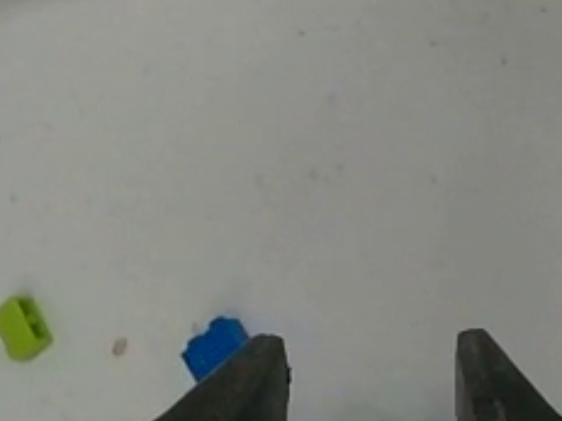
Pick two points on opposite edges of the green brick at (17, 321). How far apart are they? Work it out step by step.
Real size ≈ 1.8 cm
Edge pixels: (7, 301), (35, 357)
Size in pixels = √((35 - 7)² + (357 - 301)²) = 63 px
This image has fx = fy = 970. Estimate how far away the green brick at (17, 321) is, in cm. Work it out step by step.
Distance from the camera = focal length × real size / size in pixels = 970 × 1.8 / 63 = 27.7 cm
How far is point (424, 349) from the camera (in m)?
0.228
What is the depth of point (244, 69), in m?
0.257
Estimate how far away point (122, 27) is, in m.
0.274
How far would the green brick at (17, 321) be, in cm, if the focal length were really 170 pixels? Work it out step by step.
Distance from the camera = focal length × real size / size in pixels = 170 × 1.8 / 63 = 4.9 cm
